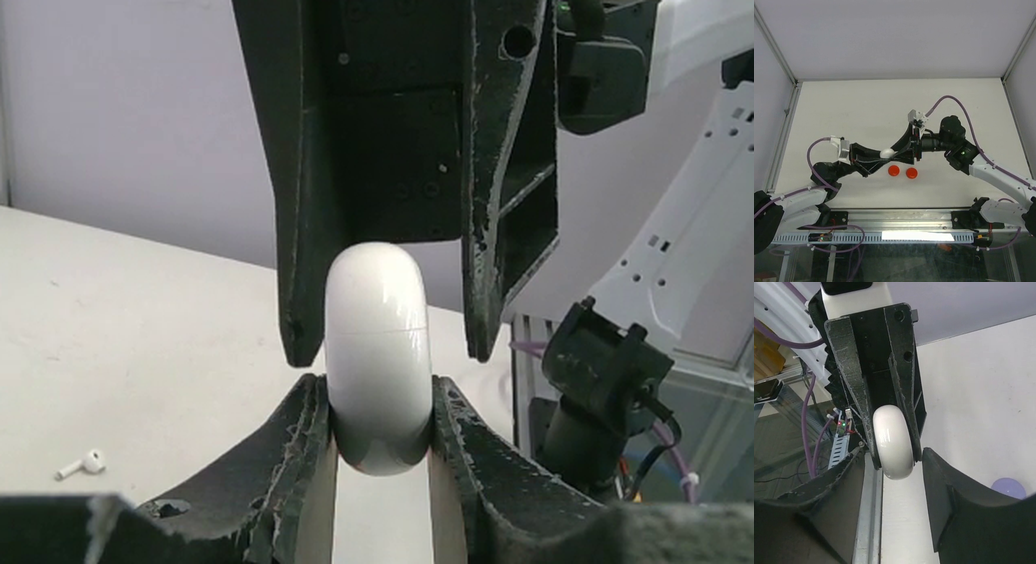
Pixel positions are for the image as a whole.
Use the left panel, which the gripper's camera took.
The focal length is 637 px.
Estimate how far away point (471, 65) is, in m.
0.158
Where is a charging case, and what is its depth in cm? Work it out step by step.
Position in the image: (379, 354)
Opposite edges: (369, 242), (386, 476)
Apparent size = sqrt((386 - 369)^2 + (476 - 242)^2) = 235 px
True size ≈ 4.7 cm
Depth = focal length * true size / apparent size = 637 * 4.7 / 235 = 12.7 cm
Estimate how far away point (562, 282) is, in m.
0.811
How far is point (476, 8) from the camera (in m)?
0.159
